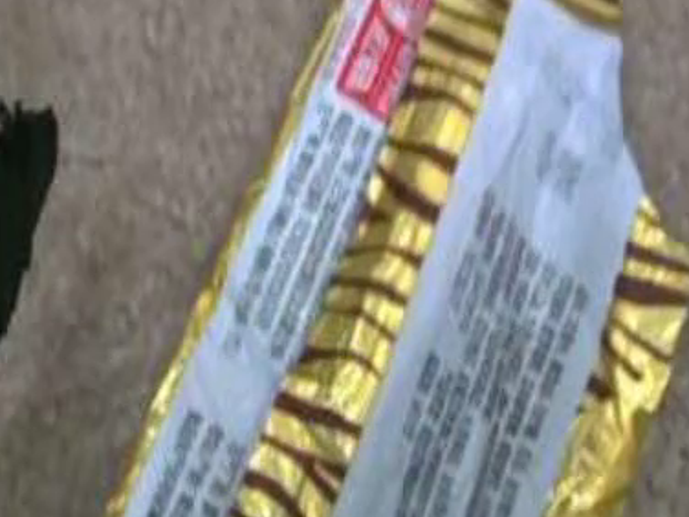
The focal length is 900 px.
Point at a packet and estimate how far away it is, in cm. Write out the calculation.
Pixel: (369, 503)
Endpoints: (211, 280), (634, 465)
Size in the image = sqrt((634 - 211)^2 + (465 - 280)^2) = 462 px
Actual size ≈ 7.3 cm
Distance = focal length * actual size / size in the image = 900 * 7.3 / 462 = 14.2 cm
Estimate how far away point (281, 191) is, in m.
0.148
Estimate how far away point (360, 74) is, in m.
0.157
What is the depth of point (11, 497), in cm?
13.8
